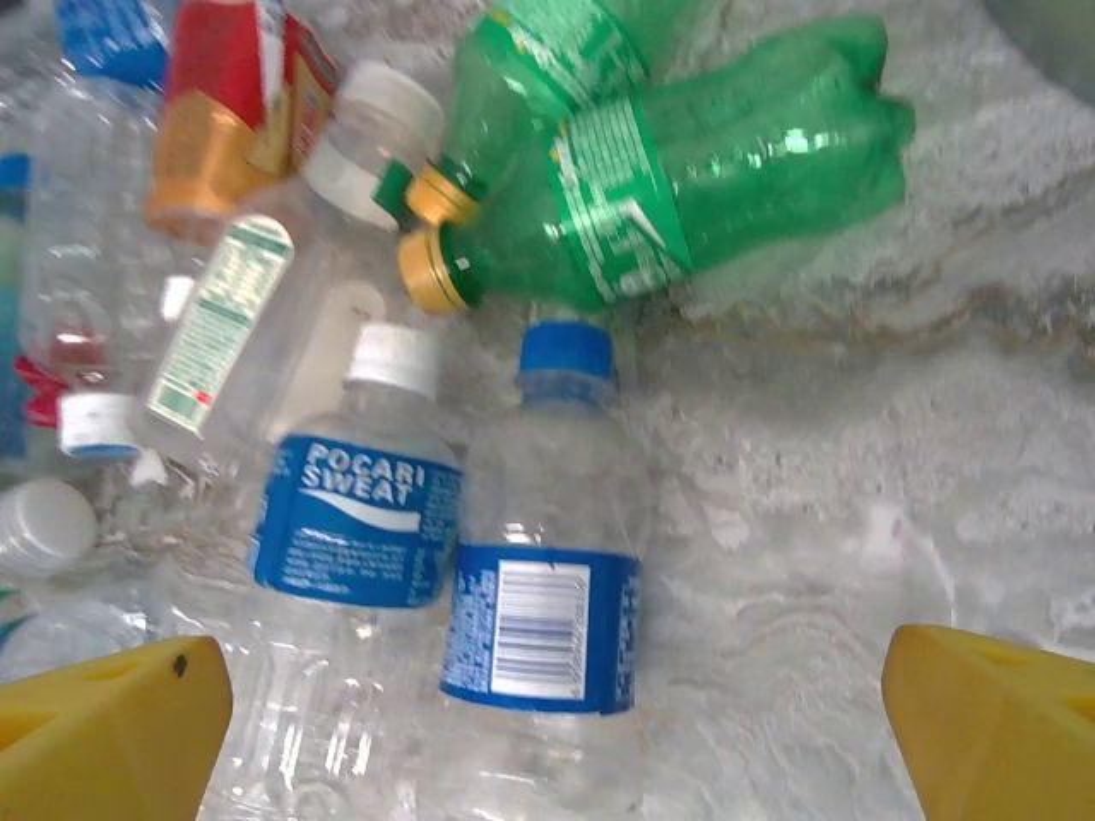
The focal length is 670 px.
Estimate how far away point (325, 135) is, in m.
0.251
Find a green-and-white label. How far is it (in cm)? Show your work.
Location: (252, 255)
Opposite edges: (165, 418), (272, 220)
Span in the image = √((272 − 165)² + (418 − 220)²) = 225 px
Real span ≈ 7.7 cm
Depth = focal length × real span / span in the image = 670 × 7.7 / 225 = 22.9 cm
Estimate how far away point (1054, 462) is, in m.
0.192
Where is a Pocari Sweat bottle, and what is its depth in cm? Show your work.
Location: (355, 534)
Opposite edges: (254, 562), (436, 595)
Span in the image = √((436 − 254)² + (595 − 562)²) = 185 px
Real span ≈ 5.5 cm
Depth = focal length × real span / span in the image = 670 × 5.5 / 185 = 19.9 cm
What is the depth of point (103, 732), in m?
0.070
